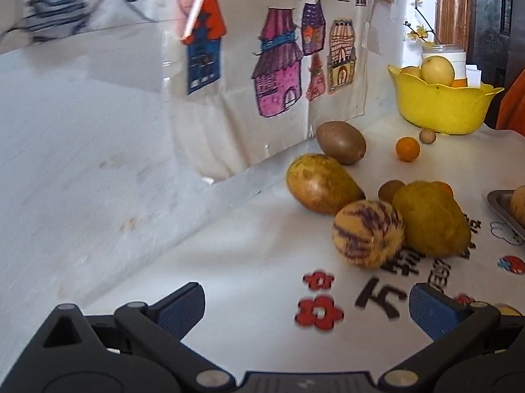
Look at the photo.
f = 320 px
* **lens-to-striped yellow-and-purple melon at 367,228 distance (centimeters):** 21.4
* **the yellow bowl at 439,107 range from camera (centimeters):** 48.4
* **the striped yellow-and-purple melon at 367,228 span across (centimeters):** 5.1
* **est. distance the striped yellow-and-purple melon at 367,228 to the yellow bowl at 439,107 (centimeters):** 37.2
